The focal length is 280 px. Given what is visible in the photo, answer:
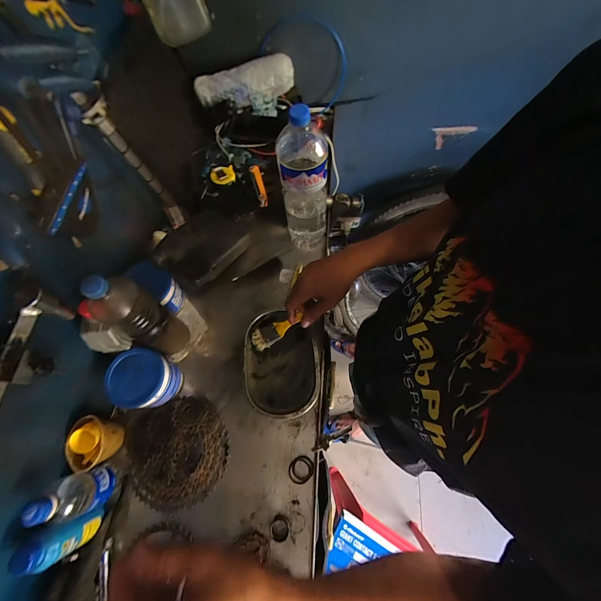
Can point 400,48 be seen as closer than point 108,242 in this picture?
No

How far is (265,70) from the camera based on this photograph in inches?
26.95

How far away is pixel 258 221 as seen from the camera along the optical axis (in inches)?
27.82

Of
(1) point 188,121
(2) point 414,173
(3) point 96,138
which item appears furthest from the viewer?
(2) point 414,173

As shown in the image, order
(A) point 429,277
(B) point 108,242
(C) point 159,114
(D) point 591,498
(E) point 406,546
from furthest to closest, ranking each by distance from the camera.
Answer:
(E) point 406,546 > (C) point 159,114 > (B) point 108,242 > (A) point 429,277 > (D) point 591,498

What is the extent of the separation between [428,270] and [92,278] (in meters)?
0.427

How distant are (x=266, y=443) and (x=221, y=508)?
134 mm

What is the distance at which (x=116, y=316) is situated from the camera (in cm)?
40.4

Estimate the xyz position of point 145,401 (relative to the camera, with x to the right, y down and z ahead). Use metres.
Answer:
(-0.273, 0.178, 0.490)

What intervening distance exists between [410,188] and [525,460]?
1.075 metres

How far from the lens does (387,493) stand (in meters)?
1.207

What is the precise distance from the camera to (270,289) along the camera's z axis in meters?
0.647

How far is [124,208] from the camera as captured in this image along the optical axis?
59.0 cm

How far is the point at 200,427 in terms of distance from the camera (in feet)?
1.747

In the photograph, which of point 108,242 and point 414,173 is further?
point 414,173

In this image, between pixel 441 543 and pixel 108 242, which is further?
pixel 441 543

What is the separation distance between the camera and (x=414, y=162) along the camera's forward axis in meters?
0.991

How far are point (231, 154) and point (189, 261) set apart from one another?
0.309m

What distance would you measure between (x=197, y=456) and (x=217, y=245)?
16.88 inches

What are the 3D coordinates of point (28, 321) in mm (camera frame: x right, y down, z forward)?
(-366, 29, 374)

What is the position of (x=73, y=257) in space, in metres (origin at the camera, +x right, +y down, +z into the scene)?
(-0.375, -0.072, 0.458)

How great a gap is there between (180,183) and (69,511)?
622 millimetres

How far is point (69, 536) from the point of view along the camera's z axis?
412 millimetres
